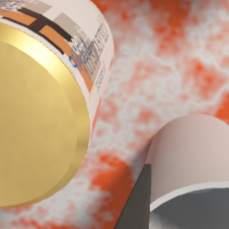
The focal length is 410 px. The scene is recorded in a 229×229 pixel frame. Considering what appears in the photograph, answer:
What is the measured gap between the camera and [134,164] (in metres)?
0.276

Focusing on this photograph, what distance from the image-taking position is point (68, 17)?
0.180 m

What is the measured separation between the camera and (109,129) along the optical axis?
0.267m

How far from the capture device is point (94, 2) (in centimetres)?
23.6

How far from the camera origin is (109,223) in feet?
0.978

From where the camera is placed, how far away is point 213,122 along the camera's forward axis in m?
0.244
